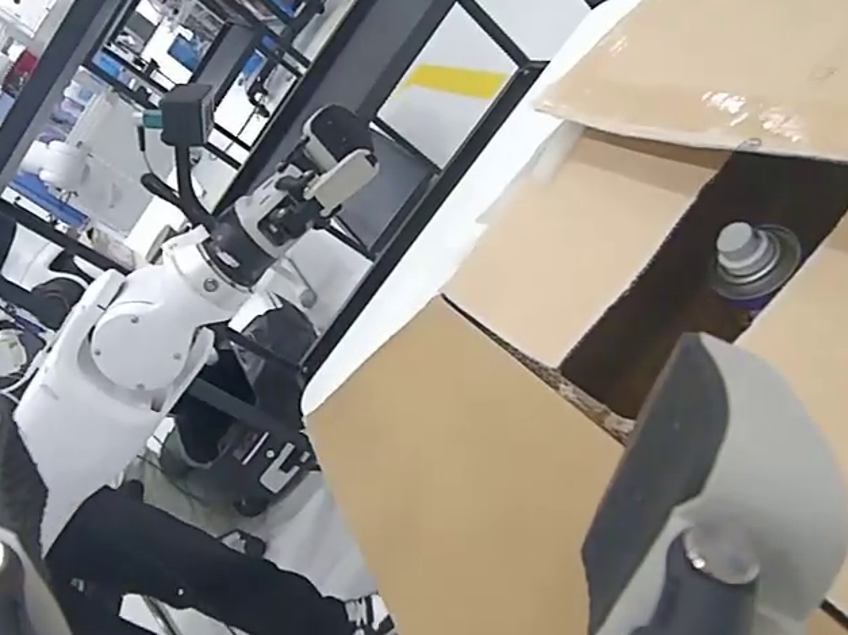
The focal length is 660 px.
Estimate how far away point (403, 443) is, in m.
0.332
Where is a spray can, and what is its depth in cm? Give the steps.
Location: (754, 256)
Opposite edges: (718, 295), (780, 227)
Apparent span = sqrt((780 - 718)^2 + (295 - 227)^2) = 92 px
Actual span ≈ 4.3 cm
Distance = focal length * actual span / apparent span = 660 * 4.3 / 92 = 30.8 cm
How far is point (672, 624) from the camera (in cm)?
6.8
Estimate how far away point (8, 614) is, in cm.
7.3
